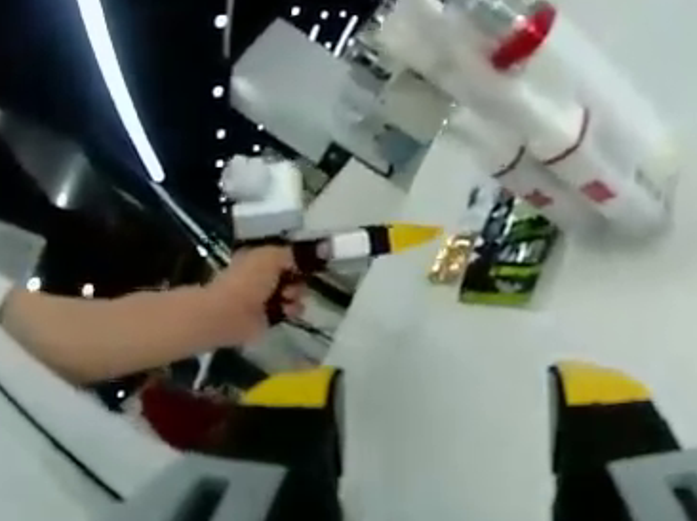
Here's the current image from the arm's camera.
Say the depth of the spot at pixel (x=433, y=312).
approx. 38.4cm
The gold sachet located at (x=454, y=257) — depth?
approx. 40.1cm
In three-dimensional space, how far apart are the spot at pixel (x=433, y=312) and the gold sachet located at (x=454, y=257)?
approx. 6.3cm
What is the depth value of the spot at pixel (x=360, y=398)?
approx. 43.6cm
What is the distance between the camera and the spot at pixel (x=183, y=347)?
approx. 33.1cm
The spot at pixel (x=246, y=69) or the spot at pixel (x=326, y=417), farther from camera?
the spot at pixel (x=246, y=69)
Give the depth of the spot at pixel (x=141, y=18) relative to the camera.
approx. 252.3cm
